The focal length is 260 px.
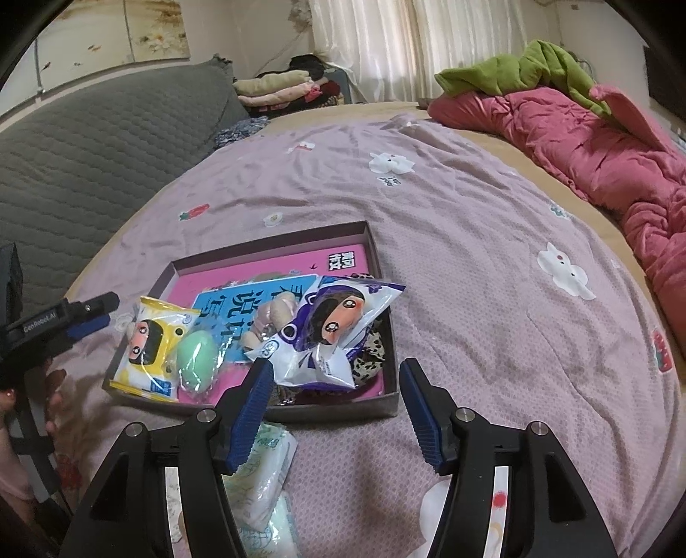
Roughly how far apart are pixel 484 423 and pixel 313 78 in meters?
2.421

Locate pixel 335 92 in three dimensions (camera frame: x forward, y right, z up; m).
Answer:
(1.722, -0.022, 1.662)

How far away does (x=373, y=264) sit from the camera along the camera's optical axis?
276 millimetres

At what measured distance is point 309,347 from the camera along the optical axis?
0.156 meters

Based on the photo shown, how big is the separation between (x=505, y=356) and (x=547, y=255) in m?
0.170

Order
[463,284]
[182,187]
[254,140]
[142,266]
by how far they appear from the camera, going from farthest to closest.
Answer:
[254,140] > [182,187] > [142,266] > [463,284]

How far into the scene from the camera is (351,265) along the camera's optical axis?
11.85 inches

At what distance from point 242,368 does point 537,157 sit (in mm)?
779

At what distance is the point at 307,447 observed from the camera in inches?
6.57

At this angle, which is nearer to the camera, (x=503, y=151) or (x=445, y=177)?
(x=445, y=177)

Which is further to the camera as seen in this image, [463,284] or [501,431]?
[463,284]

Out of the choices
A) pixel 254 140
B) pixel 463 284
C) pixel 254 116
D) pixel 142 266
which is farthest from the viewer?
pixel 254 116

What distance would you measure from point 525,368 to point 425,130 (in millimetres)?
609

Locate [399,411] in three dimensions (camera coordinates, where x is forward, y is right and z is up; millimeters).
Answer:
(175, 44, -84)

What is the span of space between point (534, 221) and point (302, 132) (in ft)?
2.498

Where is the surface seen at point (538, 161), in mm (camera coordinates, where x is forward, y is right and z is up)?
(474, 517, 344)

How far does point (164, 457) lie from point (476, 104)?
1.011m

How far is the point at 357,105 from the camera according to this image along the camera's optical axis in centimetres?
125.1

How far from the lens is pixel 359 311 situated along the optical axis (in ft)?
0.577

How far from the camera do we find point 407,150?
1.715 feet

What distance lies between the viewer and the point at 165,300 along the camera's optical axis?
0.319 metres

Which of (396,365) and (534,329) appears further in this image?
(534,329)

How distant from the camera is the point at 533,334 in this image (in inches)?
7.67
